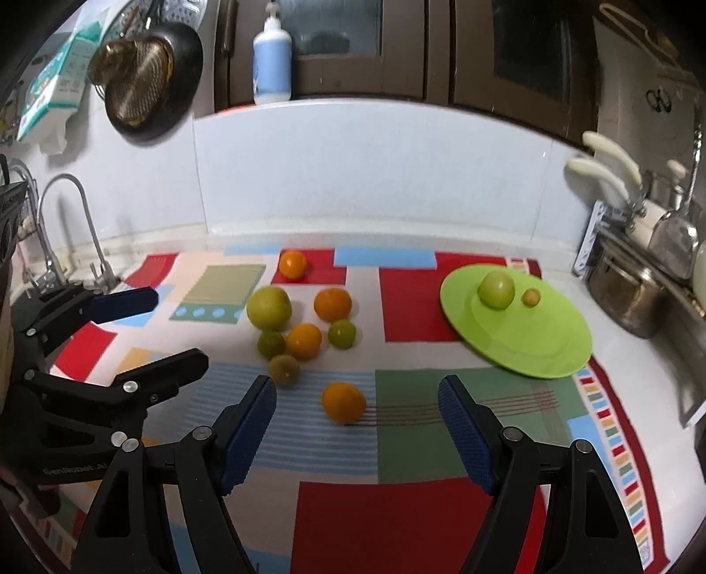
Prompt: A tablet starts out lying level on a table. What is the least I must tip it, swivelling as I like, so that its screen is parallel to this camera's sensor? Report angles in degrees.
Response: 56 degrees

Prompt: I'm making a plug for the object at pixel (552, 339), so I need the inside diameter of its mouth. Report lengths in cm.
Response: 20 cm

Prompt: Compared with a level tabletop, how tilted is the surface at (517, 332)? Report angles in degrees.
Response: 1 degree

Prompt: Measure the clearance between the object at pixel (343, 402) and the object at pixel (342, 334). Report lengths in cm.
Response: 6 cm

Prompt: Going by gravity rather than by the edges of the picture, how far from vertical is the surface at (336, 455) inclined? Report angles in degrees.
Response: 90 degrees

